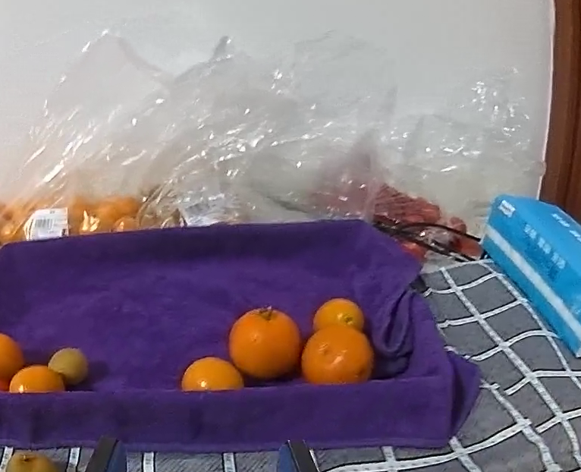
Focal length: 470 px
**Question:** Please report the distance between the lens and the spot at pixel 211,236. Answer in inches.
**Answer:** 15.6in.

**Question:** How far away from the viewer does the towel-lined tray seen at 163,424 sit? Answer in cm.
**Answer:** 21.3cm.

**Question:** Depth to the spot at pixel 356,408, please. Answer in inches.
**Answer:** 8.8in.

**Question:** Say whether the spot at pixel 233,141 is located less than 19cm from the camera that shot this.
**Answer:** No.

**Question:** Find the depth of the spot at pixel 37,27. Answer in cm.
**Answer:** 44.5cm.

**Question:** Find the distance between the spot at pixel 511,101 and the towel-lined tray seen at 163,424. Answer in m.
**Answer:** 0.485m.

